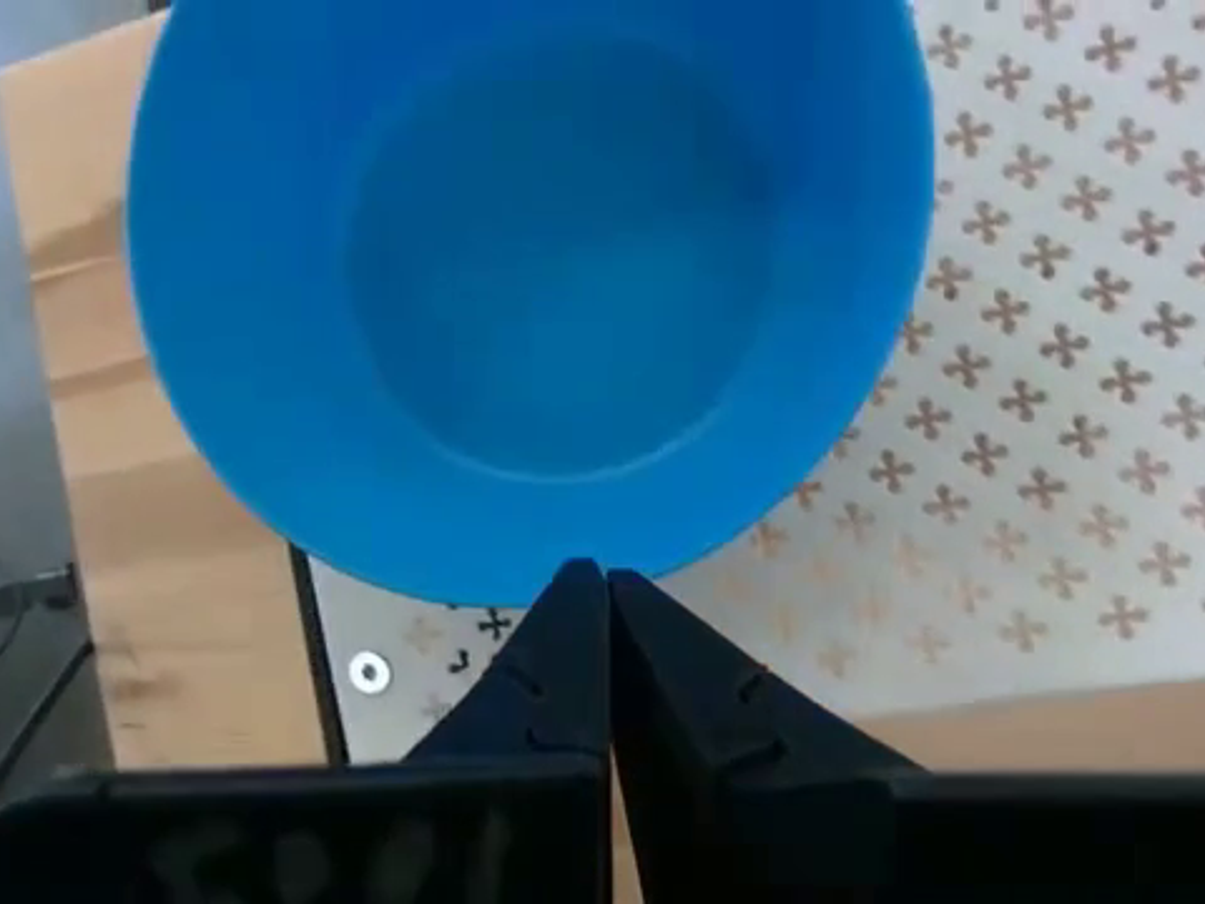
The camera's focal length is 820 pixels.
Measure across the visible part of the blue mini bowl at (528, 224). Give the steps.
Actual size: about 12.0 cm
Edge pixels: (139, 303), (910, 303)
Size in pixels = 910 - 139 = 771 px
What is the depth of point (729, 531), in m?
0.120
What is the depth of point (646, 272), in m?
0.155
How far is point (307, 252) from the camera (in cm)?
15.9
